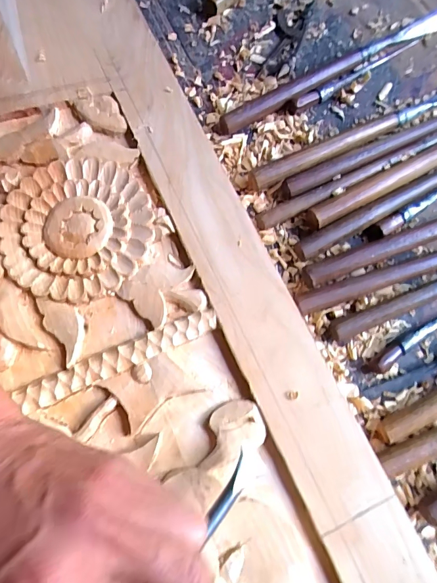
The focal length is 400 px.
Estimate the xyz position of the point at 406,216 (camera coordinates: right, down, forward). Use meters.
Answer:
(0.160, -0.064, 0.336)

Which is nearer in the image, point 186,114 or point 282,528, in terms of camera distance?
point 282,528

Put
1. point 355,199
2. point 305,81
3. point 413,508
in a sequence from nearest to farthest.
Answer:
point 413,508 → point 355,199 → point 305,81

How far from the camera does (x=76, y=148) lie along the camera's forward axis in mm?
300

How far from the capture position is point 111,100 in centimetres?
31.1

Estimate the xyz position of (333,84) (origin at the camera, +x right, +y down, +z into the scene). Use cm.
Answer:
(11.0, -19.9, 37.8)

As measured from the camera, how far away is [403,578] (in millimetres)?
223

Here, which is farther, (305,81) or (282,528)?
(305,81)

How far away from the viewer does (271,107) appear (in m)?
0.368

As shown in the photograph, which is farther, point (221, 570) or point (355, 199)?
point (355, 199)

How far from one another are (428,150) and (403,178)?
4.1 cm

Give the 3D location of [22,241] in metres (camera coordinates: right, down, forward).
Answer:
(-0.136, -0.035, 0.275)

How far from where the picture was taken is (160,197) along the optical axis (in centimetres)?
28.9

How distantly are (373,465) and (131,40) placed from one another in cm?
37.1

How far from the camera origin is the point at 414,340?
306mm

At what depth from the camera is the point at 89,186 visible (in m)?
0.289

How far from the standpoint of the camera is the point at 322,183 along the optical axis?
0.342 metres

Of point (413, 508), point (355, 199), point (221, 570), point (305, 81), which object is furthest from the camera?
point (305, 81)

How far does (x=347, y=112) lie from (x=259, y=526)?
1.167ft

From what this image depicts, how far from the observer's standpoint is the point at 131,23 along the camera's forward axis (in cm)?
33.4

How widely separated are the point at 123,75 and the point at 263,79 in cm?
14.4

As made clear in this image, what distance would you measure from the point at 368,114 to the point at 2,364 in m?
0.374

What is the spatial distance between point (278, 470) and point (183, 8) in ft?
1.496
